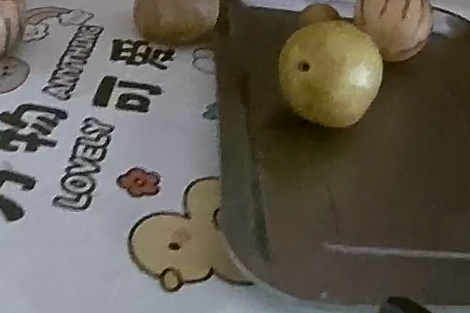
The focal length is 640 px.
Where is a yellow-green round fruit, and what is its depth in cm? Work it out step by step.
Location: (329, 62)
Opposite edges: (312, 122), (346, 22)
Size in the image = √((346 - 312)² + (122 - 22)²) = 106 px
Real size ≈ 5.2 cm
Depth = focal length × real size / size in the image = 640 × 5.2 / 106 = 31.4 cm
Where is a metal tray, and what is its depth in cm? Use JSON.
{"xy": [454, 194], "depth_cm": 29.1}
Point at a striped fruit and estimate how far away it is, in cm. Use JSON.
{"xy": [391, 15], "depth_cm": 37.0}
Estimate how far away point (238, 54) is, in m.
0.376
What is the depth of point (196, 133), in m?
0.308
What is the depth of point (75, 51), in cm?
35.7
